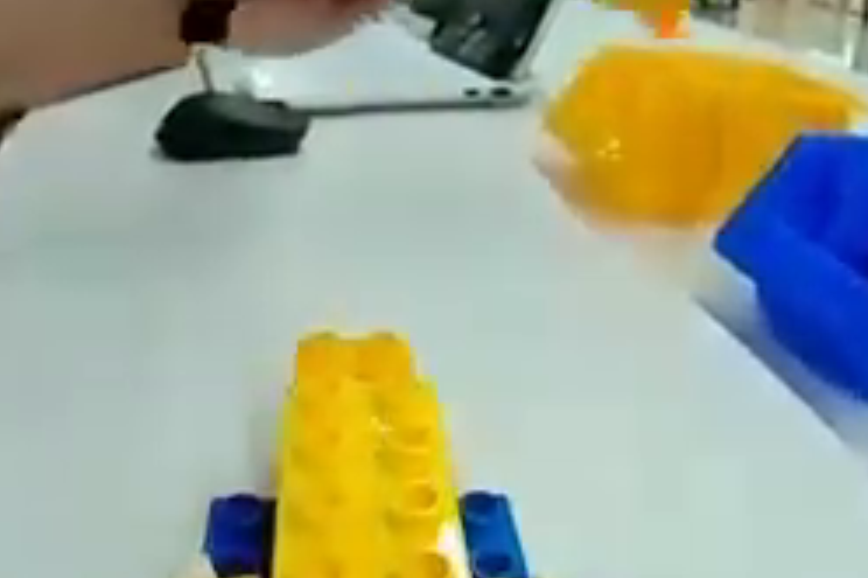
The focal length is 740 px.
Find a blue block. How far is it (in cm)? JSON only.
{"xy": [488, 523], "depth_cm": 13.2}
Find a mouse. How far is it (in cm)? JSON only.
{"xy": [208, 127], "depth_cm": 45.4}
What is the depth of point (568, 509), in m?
0.197
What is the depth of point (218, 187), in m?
0.416
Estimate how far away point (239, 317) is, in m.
0.291
